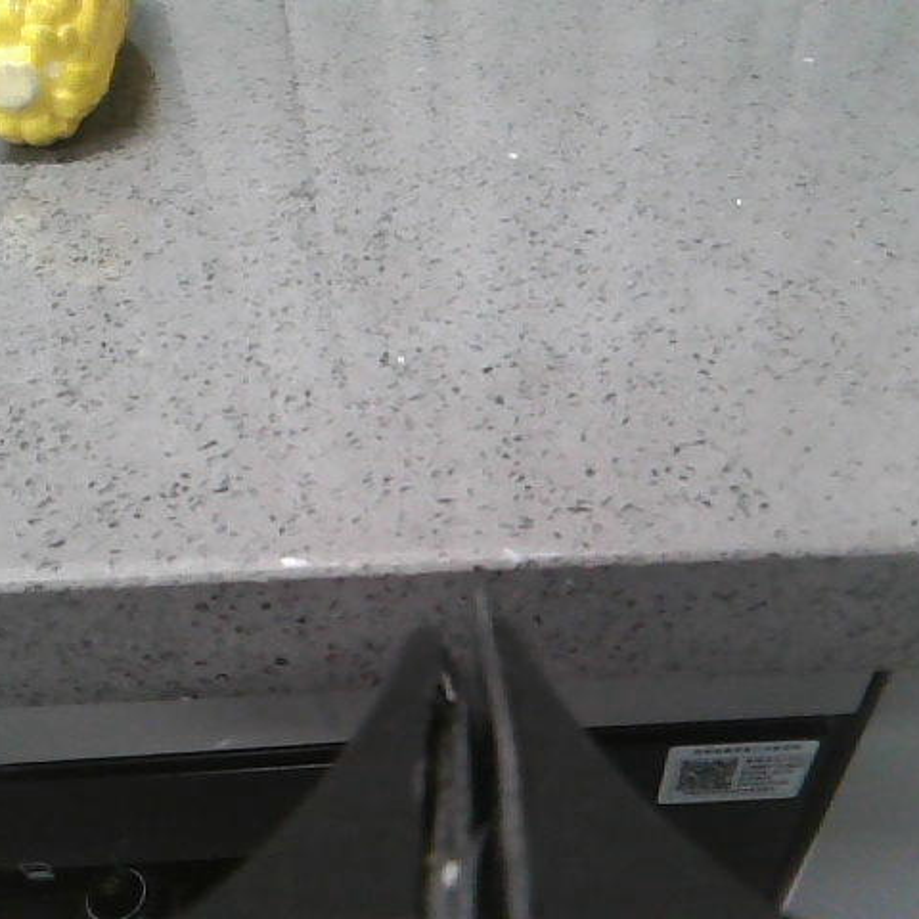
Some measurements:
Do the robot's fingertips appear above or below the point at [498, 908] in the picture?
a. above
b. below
a.
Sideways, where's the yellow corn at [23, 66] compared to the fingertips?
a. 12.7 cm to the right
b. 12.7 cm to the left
b.
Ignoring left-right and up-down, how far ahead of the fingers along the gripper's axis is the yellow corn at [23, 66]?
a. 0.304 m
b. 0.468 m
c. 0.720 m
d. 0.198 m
d.
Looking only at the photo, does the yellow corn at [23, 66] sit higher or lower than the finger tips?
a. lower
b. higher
b.
